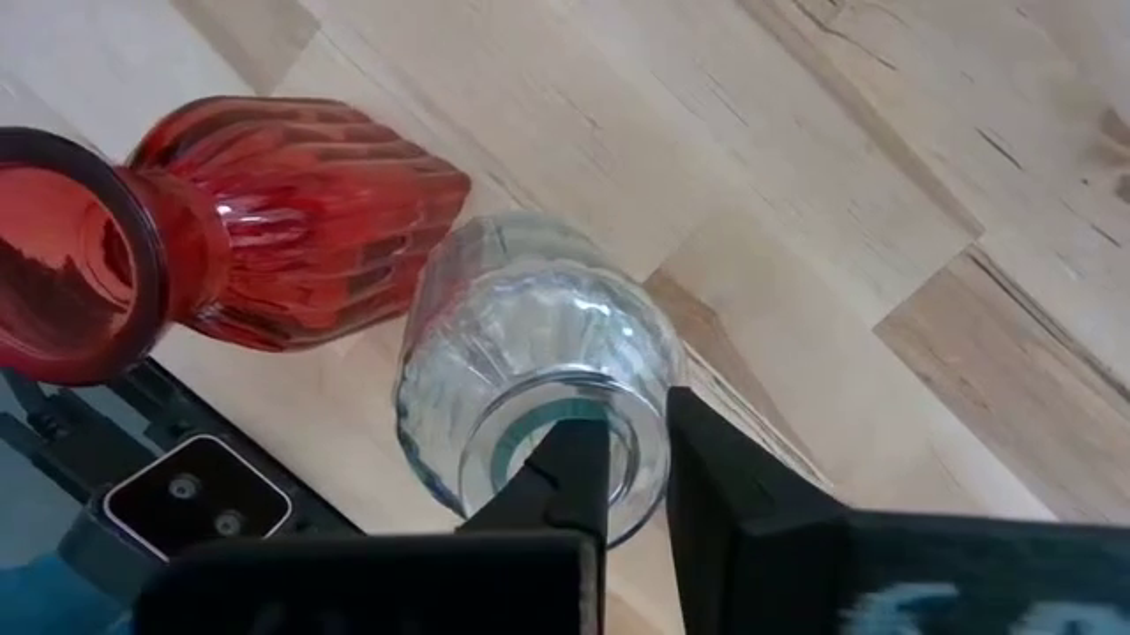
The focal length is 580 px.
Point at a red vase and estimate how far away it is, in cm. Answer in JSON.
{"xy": [260, 230], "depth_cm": 10.6}
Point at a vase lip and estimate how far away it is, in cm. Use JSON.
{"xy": [32, 149], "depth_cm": 7.8}
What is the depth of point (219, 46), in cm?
17.6
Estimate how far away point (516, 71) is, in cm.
17.1
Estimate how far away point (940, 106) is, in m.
0.164
